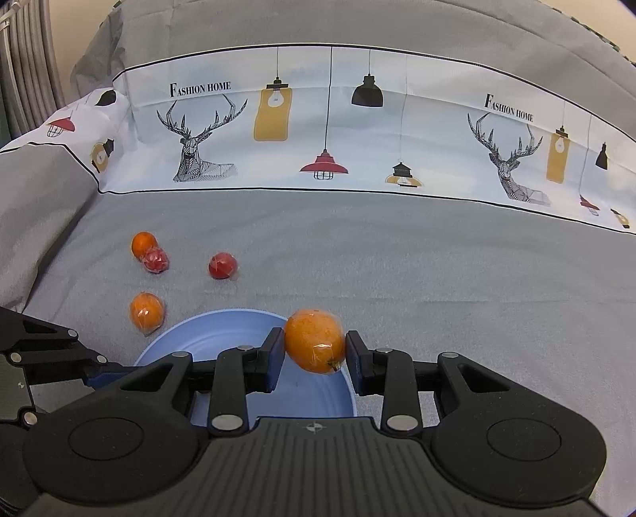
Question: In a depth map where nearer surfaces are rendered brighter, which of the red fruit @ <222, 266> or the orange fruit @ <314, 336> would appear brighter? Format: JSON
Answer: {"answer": "the orange fruit"}

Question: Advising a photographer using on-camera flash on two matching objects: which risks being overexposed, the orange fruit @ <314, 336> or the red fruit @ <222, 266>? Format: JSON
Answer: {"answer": "the orange fruit"}

